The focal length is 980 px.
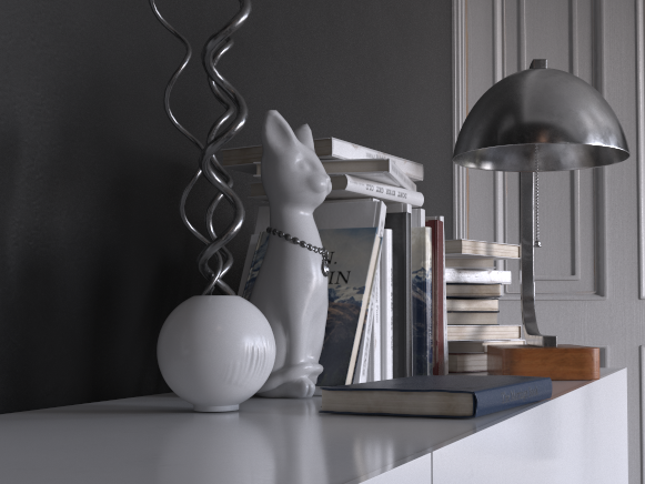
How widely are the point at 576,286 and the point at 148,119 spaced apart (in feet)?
6.94

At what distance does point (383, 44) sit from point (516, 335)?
3.23 feet

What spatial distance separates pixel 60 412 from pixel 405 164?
798mm

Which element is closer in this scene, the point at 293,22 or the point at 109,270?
the point at 109,270

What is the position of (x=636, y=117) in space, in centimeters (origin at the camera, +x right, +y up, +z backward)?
(108, 43, -335)

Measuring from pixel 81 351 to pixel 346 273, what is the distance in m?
0.40

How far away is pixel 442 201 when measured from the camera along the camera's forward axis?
315 cm

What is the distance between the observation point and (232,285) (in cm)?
184

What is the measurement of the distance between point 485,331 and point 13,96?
3.48 ft

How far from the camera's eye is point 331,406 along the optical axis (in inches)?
43.3

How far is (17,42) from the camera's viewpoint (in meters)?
1.34

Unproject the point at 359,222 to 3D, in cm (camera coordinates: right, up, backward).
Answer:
(6, 3, -157)

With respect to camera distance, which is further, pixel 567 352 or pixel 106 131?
pixel 567 352

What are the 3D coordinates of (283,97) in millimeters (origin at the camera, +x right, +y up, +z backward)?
(-79, 301, -2079)

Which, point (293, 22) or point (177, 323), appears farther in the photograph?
point (293, 22)

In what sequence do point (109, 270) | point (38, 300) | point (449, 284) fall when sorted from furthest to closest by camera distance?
point (449, 284), point (109, 270), point (38, 300)

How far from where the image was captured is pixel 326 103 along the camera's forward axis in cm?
229

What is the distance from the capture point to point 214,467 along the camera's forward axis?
703mm

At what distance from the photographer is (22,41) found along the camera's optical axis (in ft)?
4.41

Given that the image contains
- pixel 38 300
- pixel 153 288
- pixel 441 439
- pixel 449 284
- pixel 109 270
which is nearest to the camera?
pixel 441 439

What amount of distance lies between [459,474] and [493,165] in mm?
1210

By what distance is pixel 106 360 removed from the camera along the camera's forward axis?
4.86 feet

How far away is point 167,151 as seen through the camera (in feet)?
5.44
